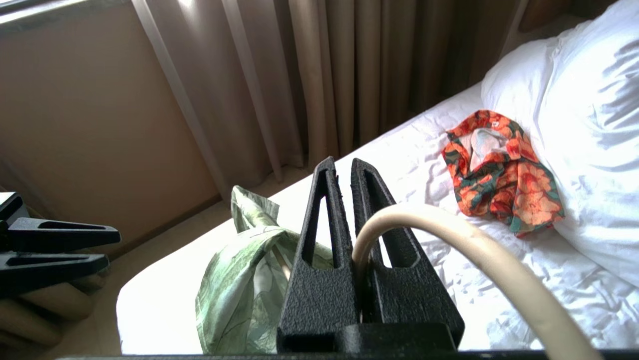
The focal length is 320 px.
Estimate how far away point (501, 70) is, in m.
1.130
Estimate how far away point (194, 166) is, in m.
1.816
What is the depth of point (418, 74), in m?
2.004
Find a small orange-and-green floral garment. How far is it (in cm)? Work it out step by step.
Location: (499, 170)
Endpoints: (458, 202), (536, 154)
Size in pixels = √((536 - 458)² + (202 - 154)²) = 92 px
Real size ≈ 25.4 cm
Depth = focal length · real size / size in pixels = 320 · 25.4 / 92 = 88.3 cm
